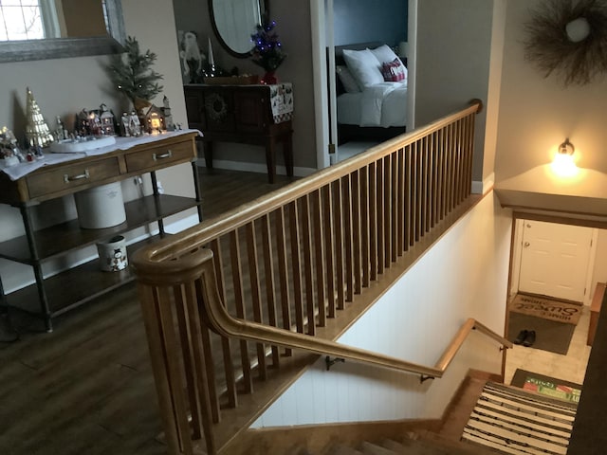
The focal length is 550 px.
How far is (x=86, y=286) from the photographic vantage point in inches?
118

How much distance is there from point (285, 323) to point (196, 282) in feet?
2.70

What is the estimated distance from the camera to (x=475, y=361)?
5.41 metres

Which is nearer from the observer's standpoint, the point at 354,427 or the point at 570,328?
the point at 354,427

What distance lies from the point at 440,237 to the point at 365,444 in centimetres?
152

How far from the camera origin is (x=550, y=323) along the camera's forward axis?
298 inches

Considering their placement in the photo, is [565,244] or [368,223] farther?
[565,244]

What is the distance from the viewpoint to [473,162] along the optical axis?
464cm

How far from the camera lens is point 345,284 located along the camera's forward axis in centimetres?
293

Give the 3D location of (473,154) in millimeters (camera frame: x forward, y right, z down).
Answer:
(4598, 1428, -616)

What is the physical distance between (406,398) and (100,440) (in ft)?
7.37

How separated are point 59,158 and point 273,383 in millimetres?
1546

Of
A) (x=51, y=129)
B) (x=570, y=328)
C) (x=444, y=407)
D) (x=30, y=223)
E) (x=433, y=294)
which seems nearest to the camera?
(x=30, y=223)

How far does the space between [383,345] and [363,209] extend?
863 millimetres

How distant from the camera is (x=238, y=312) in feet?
6.57

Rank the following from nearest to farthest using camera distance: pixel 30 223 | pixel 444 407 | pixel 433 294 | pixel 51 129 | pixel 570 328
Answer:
1. pixel 30 223
2. pixel 51 129
3. pixel 433 294
4. pixel 444 407
5. pixel 570 328

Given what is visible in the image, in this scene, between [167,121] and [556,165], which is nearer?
[167,121]

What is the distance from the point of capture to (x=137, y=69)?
3445mm

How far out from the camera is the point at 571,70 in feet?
14.6

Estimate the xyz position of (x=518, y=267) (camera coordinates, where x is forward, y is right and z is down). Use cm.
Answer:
(825, 323, 61)

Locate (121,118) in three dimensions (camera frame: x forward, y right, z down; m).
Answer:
(3.34, -1.11, -0.66)

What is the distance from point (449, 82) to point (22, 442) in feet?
12.7

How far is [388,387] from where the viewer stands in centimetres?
338
